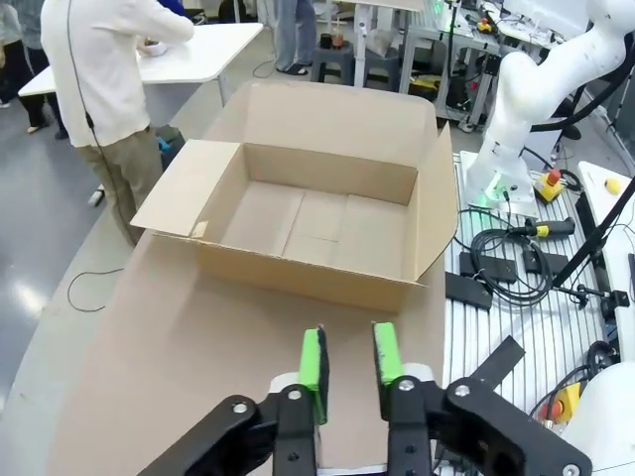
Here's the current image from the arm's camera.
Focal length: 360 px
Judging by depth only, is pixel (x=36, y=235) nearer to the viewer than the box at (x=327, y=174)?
no

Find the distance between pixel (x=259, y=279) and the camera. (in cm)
59.2 cm

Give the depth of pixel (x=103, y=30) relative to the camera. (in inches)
29.7 in

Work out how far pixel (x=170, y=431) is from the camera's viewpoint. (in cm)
46.1 cm

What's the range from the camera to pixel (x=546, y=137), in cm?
190.4 cm

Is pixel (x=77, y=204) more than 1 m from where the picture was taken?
yes

